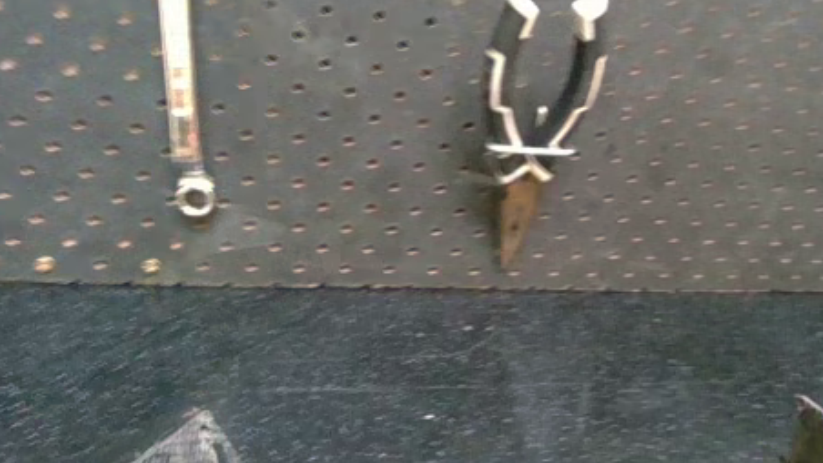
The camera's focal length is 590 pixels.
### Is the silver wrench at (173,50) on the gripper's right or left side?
Left

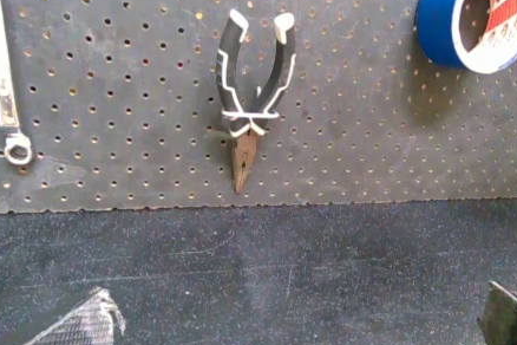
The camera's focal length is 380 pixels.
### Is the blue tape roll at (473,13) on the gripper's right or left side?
Right

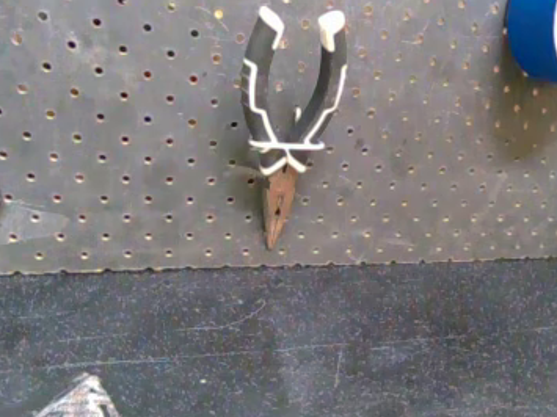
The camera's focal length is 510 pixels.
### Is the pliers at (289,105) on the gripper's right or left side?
Left

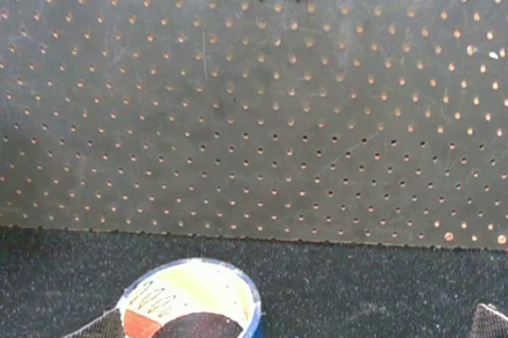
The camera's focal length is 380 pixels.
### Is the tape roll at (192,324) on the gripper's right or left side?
Left

